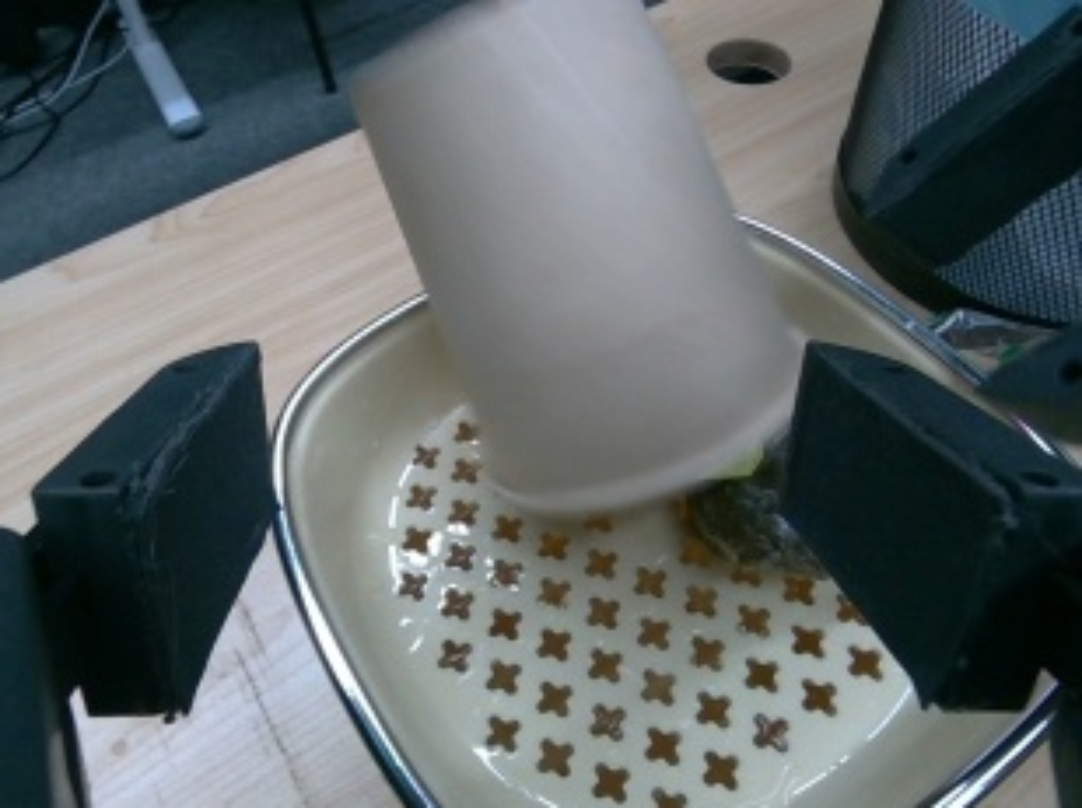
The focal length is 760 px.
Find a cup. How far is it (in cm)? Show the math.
Pixel: (621, 341)
Edge pixels: (430, 299), (727, 193)
Span in the image = sqrt((727 - 430)^2 + (299 - 193)^2) = 315 px
Real span ≈ 5.8 cm
Distance from the camera = focal length * real span / span in the image = 760 * 5.8 / 315 = 14.0 cm
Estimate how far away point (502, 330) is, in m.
0.13
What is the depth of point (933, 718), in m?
0.14
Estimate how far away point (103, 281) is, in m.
0.38
